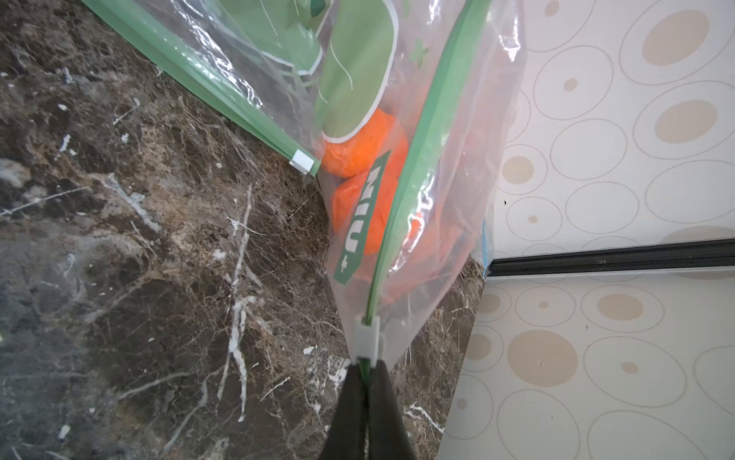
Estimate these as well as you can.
Find the distance between the point at column 547, row 378 and the camera. I need it in cm. Just the number.
42
Find the distance between the point at column 134, row 424 and the camera. I need it in cm. Just the number.
15
Find the distance between the point at column 537, row 68 and the camera. I need it in cm. Just the number.
44
Find the distance between the point at column 544, row 156 and the camera. I need it in cm. Just the number.
50
Find the distance between the point at column 154, row 57 and the camera. I need it in cm. Just the number.
16
Find the distance between the point at column 580, row 250 and the camera. I need it in cm. Just the number.
54
Need depth of the point at column 584, row 263 from the camera. I need it in cm. Just the number.
52
